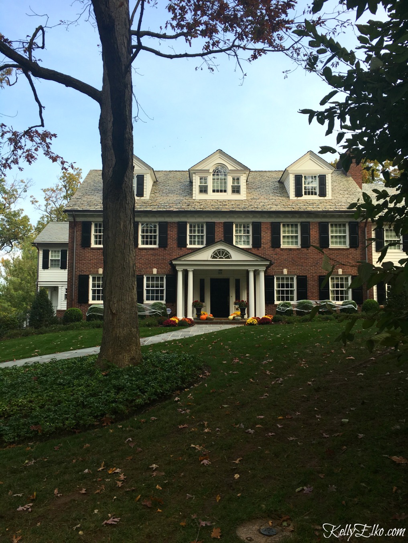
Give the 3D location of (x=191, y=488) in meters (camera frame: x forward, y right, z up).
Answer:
(4.36, -0.13, -2.26)

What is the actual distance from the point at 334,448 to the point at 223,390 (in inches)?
109

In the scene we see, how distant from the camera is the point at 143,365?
834 cm

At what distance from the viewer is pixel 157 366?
8.45 m

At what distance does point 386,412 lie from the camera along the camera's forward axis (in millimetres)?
5652

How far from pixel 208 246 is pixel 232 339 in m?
9.53

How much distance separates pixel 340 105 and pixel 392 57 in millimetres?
705

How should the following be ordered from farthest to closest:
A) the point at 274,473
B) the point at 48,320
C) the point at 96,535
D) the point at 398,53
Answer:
the point at 48,320 → the point at 274,473 → the point at 96,535 → the point at 398,53

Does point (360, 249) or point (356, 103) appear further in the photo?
point (360, 249)

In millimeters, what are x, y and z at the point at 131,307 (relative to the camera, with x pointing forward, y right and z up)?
(8609, -1483, -737)

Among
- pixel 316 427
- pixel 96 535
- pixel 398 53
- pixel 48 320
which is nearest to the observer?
pixel 398 53

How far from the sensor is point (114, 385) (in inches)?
284

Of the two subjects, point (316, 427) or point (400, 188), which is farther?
point (316, 427)

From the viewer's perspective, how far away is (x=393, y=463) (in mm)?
4289

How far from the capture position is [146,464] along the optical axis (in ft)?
16.2

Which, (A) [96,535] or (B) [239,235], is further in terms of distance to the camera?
(B) [239,235]

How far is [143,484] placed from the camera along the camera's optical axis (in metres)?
4.46

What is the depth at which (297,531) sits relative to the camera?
345 cm

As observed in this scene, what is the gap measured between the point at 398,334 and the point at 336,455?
248 centimetres

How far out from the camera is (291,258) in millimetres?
22453

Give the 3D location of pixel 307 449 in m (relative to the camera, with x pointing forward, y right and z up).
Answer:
(4.97, 1.23, -2.11)

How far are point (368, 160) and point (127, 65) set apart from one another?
19.8 feet

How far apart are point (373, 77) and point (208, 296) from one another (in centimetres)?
1986
